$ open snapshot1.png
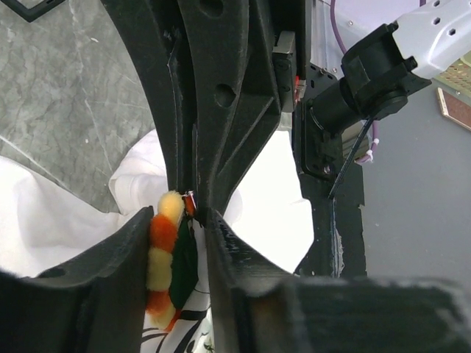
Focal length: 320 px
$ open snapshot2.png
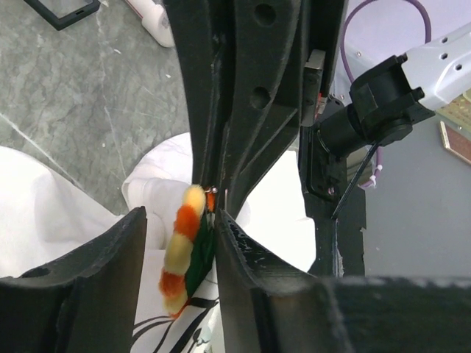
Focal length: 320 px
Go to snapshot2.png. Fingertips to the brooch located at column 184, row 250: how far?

around 1.8 cm

